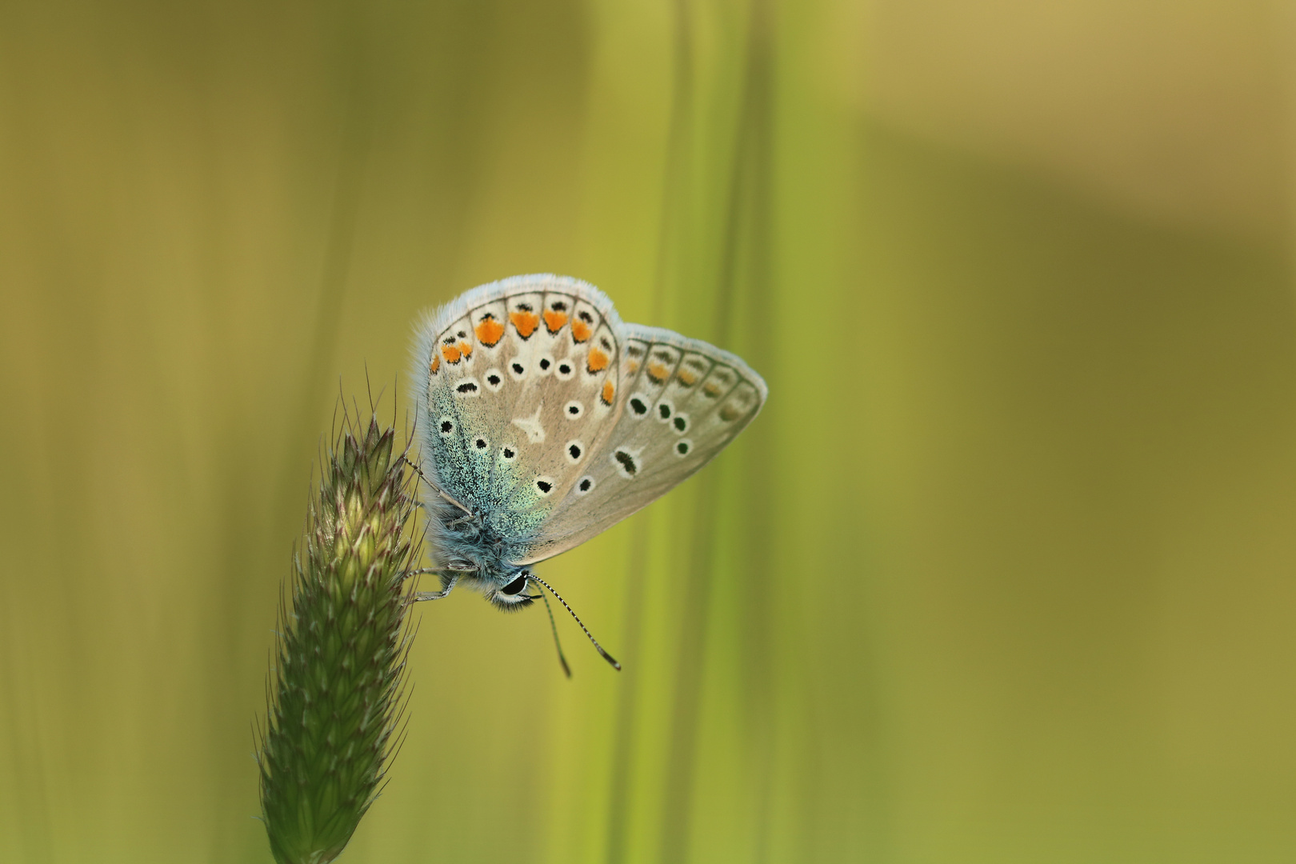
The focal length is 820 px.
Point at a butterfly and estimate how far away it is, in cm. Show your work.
Location: (556, 425)
Endpoints: (428, 510), (696, 340)
Size in the image = sqrt((696 - 428)^2 + (510 - 340)^2) = 317 px
Real size: about 1.7 cm
Distance = focal length * real size / size in the image = 820 * 1.7 / 317 = 4.4 cm
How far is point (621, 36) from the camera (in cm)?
5.0
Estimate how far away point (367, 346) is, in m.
0.045
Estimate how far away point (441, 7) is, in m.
0.047
